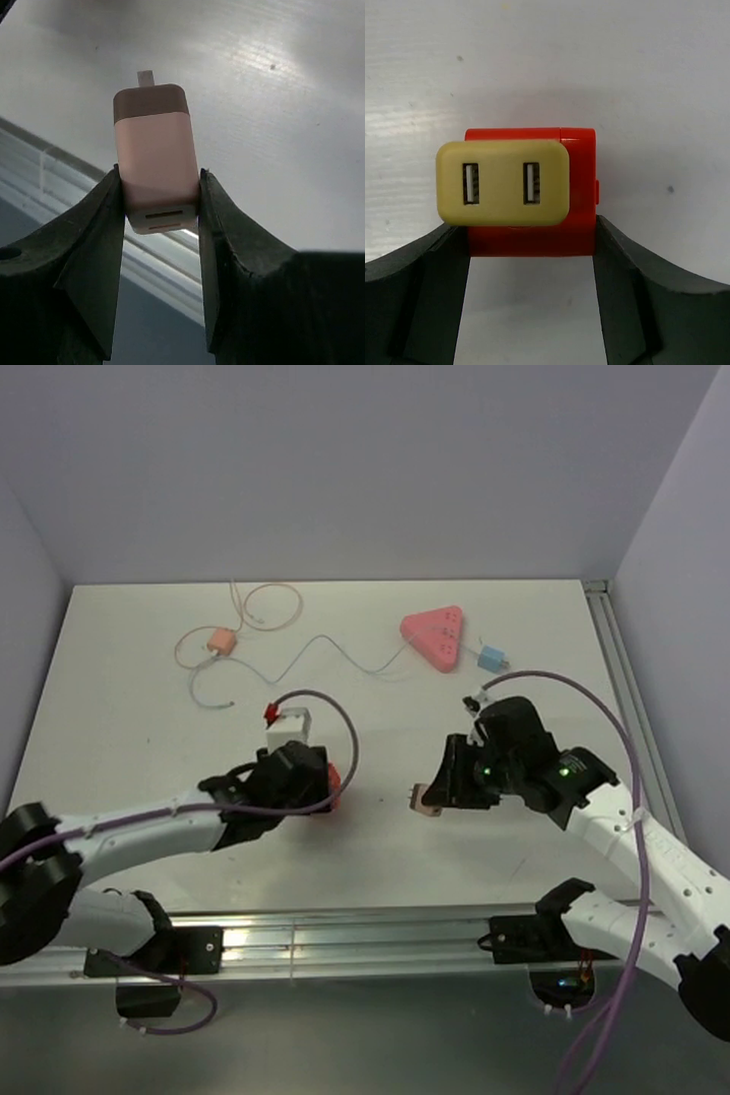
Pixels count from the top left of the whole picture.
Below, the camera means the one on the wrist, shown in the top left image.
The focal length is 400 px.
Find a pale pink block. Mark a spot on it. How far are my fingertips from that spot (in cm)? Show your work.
Where the fingertips would meet: pixel (162, 179), depth ≈ 14.9 cm
Pale pink block: pixel (156, 154), depth ≈ 13.1 cm
Ahead = object depth - fingertip depth = 13.1 - 14.9 = -1.8 cm
Right of the fingertips ≈ -0.1 cm
Down from the fingertips ≈ -1.0 cm
Distance = √(ahead² + right² + down²) = √((-1.8)² + (-0.1)² + (-1.0)²) = 2.1 cm
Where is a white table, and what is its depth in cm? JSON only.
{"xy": [332, 40], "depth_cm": 22.5}
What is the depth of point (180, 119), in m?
0.137
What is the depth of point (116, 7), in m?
0.299
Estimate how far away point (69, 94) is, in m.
0.356
